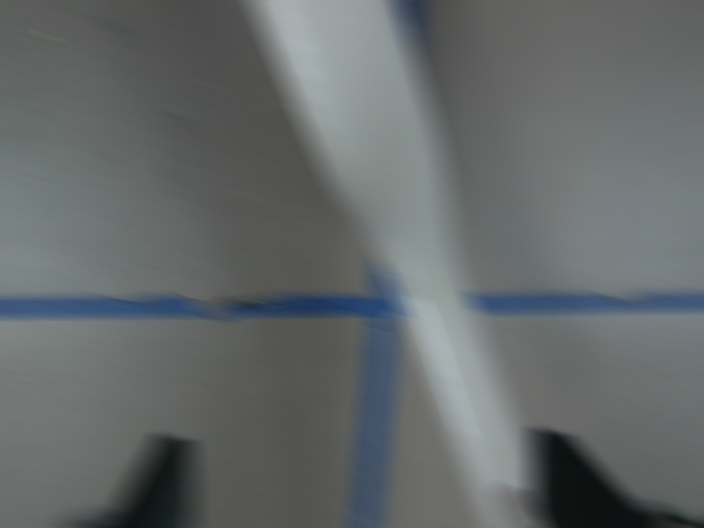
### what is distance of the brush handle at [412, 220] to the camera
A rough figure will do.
Approx. 180 millimetres.

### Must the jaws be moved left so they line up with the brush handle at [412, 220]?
No.

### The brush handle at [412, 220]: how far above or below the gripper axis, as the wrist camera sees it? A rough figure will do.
Up 64 millimetres.

